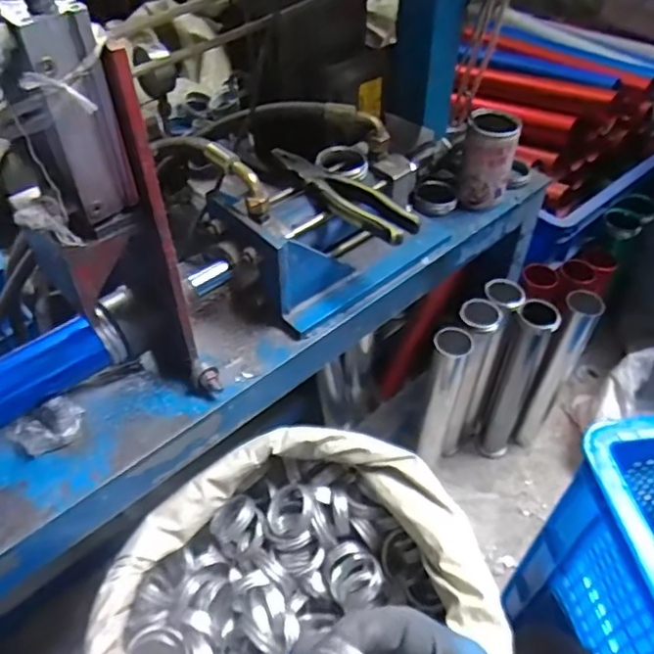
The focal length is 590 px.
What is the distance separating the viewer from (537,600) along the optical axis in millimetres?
721

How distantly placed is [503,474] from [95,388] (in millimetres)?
769

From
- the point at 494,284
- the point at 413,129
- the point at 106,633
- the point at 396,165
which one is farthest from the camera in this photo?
the point at 494,284

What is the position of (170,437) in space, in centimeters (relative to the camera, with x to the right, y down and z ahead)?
(-14.5, 10.2, 55.0)

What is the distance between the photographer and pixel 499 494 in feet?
3.459

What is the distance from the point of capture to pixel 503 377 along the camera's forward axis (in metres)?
0.955

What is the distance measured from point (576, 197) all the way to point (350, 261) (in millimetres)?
610

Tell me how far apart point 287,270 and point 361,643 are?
358 mm

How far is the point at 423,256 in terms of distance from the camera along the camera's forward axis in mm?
718

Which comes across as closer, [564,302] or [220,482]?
[220,482]

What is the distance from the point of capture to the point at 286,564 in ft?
2.159

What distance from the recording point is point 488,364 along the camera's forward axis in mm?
917

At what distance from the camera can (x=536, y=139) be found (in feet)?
3.328

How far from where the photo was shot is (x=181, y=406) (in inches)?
22.32

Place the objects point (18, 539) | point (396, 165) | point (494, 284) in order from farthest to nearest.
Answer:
point (494, 284)
point (396, 165)
point (18, 539)

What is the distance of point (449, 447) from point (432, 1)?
0.728 m

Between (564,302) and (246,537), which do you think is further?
(564,302)

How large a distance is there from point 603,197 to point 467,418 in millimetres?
441

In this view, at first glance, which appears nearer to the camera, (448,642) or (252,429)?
(448,642)

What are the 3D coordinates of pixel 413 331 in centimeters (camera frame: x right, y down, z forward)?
(15.9, 0.8, 108.5)

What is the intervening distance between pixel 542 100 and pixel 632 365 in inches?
19.59

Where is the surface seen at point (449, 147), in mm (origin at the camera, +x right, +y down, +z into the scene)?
(158, -231, 760)

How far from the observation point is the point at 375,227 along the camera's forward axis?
23.74 inches
